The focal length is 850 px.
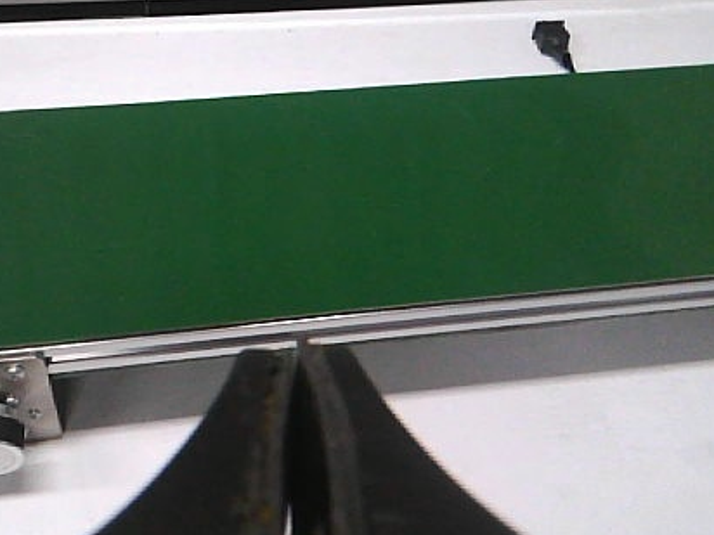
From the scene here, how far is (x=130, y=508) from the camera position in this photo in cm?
7.6

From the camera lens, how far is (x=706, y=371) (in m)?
0.453

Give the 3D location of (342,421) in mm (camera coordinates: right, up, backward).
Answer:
(-2, -17, -98)

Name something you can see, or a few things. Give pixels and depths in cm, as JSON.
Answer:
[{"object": "white table", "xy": [642, 490], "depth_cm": 40.7}, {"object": "green belt", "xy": [260, 215], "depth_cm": 40.0}]

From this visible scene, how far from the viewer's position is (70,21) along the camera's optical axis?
59.3 centimetres

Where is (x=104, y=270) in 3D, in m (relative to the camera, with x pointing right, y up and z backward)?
(-0.112, -0.002, -0.371)

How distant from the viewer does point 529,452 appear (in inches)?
16.33

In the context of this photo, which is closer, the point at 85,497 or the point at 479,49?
the point at 85,497

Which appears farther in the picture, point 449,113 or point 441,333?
point 449,113

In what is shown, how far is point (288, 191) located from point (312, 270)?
0.166 feet

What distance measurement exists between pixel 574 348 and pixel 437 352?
0.071m

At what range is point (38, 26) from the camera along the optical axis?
586 mm

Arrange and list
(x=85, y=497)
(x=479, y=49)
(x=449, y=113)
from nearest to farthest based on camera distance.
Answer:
1. (x=85, y=497)
2. (x=449, y=113)
3. (x=479, y=49)

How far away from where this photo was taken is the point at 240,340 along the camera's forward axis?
0.365 meters

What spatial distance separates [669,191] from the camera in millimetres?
434

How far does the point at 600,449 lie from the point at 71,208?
0.898 ft

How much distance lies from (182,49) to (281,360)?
513 millimetres

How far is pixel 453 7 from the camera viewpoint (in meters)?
0.646
